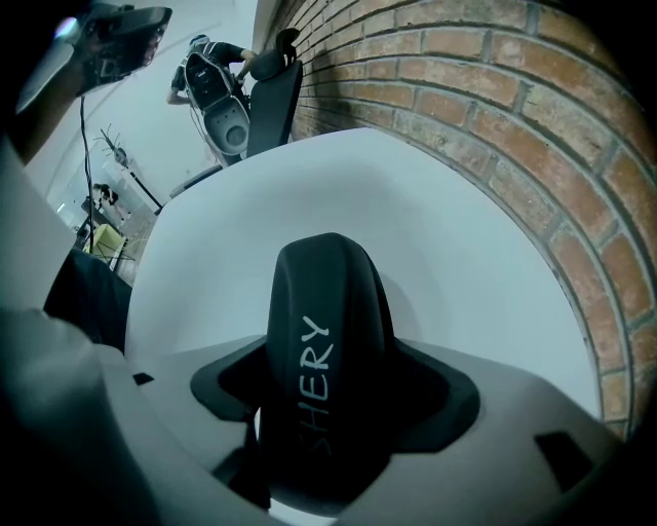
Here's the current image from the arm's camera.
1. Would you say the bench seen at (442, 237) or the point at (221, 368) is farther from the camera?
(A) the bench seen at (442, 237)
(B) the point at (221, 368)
(A) the bench seen at (442, 237)
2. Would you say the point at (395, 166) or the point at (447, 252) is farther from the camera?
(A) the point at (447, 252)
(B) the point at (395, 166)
(B) the point at (395, 166)
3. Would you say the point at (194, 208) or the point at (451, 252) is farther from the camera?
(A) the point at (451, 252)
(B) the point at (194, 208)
(B) the point at (194, 208)
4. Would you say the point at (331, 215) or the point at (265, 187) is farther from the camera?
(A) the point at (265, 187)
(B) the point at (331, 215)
(A) the point at (265, 187)
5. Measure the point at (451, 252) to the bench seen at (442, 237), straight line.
2.0 centimetres.
